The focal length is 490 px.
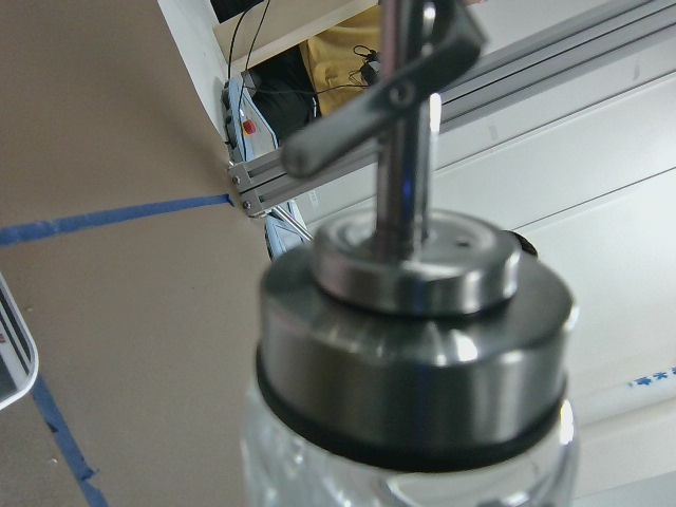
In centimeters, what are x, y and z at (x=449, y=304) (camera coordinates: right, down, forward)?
(3.9, 1.9, 17.3)

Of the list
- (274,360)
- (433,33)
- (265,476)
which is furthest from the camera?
(265,476)

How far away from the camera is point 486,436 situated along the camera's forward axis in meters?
0.17

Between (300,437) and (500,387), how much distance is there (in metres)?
0.07

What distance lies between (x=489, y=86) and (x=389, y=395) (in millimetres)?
462

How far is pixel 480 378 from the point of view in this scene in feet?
0.53

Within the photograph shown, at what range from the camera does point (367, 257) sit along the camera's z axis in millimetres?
180

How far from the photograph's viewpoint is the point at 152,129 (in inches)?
18.08

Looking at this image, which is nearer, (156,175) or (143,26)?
(156,175)

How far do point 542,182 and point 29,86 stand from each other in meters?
2.37

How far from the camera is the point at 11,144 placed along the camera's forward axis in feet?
0.92

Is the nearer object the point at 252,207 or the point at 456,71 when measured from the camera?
the point at 456,71

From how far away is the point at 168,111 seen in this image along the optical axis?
0.51 m

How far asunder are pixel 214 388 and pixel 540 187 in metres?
2.28

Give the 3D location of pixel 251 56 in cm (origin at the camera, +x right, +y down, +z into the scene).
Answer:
(-21.4, -47.9, 119.7)

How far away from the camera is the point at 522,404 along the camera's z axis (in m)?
0.18

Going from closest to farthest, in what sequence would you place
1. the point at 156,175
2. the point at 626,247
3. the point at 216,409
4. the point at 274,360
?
the point at 274,360 < the point at 216,409 < the point at 156,175 < the point at 626,247

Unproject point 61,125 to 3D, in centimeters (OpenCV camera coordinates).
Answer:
(-18.9, -8.7, 33.3)

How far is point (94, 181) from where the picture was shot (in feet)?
1.13

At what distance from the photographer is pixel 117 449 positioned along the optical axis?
0.892 feet

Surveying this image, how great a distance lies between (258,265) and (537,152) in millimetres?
2095

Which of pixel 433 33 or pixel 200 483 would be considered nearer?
pixel 433 33

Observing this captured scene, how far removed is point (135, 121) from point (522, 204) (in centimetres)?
222.8
